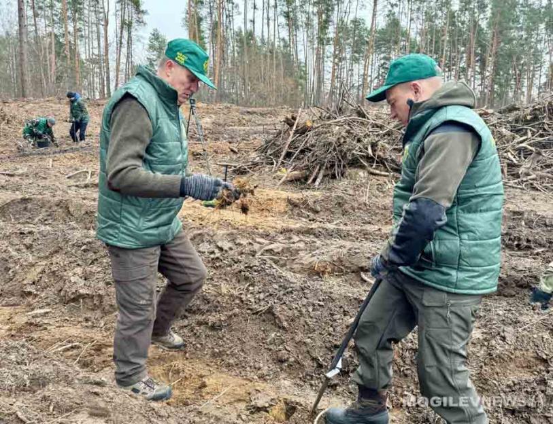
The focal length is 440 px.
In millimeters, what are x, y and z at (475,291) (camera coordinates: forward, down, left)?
(2037, 364, -911)

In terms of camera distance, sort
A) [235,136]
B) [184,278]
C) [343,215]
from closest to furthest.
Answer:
[184,278]
[343,215]
[235,136]

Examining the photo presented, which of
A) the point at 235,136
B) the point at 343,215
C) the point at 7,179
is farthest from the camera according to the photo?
the point at 235,136

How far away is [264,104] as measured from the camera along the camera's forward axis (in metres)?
35.1

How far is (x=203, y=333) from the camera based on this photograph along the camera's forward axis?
11.8ft

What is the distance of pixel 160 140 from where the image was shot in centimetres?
254

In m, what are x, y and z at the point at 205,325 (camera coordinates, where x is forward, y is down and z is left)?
(3.65, 0.94, 0.59)

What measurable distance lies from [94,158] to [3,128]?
6002 millimetres

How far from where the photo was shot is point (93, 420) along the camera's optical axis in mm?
2178

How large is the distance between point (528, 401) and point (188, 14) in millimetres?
29663

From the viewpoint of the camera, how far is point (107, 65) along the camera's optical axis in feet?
92.2

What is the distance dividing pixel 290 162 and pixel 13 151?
8.71 m

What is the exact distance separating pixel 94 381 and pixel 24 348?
0.84 metres

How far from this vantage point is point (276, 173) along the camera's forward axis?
28.5 ft

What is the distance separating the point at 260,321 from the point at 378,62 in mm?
48748

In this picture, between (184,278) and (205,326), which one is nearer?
(184,278)

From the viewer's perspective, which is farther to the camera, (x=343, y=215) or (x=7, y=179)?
(x=7, y=179)

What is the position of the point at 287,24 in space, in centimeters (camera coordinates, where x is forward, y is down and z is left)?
(3894, -1644, -95)

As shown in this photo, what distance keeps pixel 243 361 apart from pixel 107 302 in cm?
154

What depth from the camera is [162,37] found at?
39906 mm

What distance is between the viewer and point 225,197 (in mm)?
3125

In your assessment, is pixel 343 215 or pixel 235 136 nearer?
pixel 343 215

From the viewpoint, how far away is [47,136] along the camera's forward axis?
13.1 m
